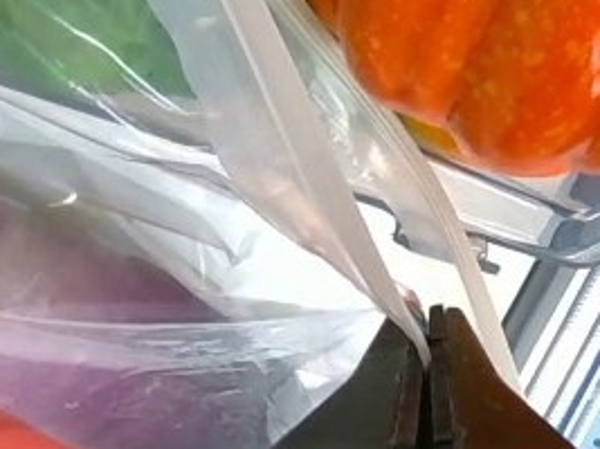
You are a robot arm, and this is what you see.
- Compared with the surface at (556, 371), is the surface at (574, 111) closer to the camera?
= yes
- If I'm looking through this camera, how far away is the surface at (28, 198) in meters? Leave out the unit.
= 0.172
- the depth at the surface at (79, 245) in meters? Leave out the unit.
= 0.180
- Please tell me the depth of the surface at (583, 396) as seen from the camera. [meters] Leave out the unit.
= 0.452
- Estimate the distance between the camera and the surface at (389, 63). [meters] Leave out the unit.
= 0.123
